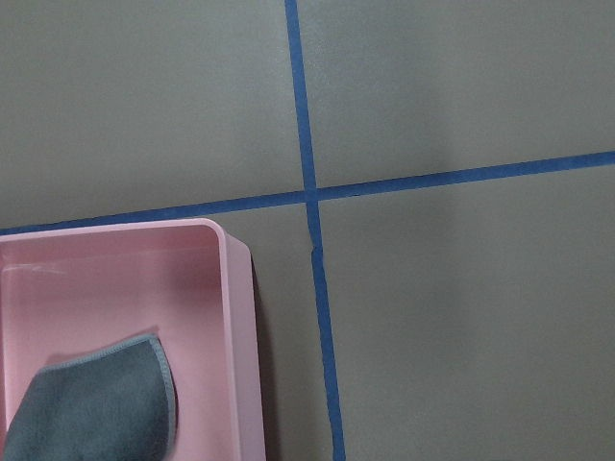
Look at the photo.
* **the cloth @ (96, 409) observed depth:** 0.345 m
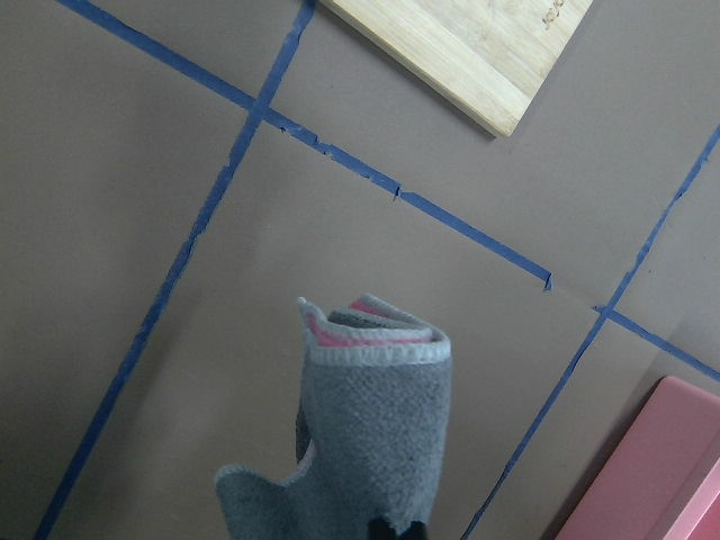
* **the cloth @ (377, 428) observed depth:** 0.161 m
